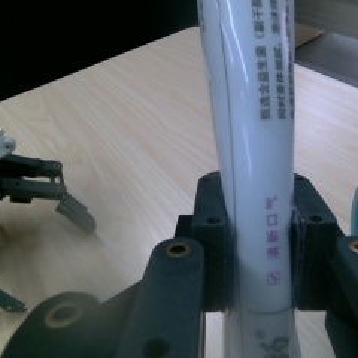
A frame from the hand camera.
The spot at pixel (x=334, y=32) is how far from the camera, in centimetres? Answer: About 144.4 centimetres
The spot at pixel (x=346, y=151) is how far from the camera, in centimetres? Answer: About 33.6 centimetres
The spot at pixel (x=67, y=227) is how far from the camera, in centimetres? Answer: About 33.5 centimetres
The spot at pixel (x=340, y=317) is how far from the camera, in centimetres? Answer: About 6.7 centimetres
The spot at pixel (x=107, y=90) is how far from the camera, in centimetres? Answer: About 52.7 centimetres
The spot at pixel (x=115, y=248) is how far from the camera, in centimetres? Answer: About 30.5 centimetres
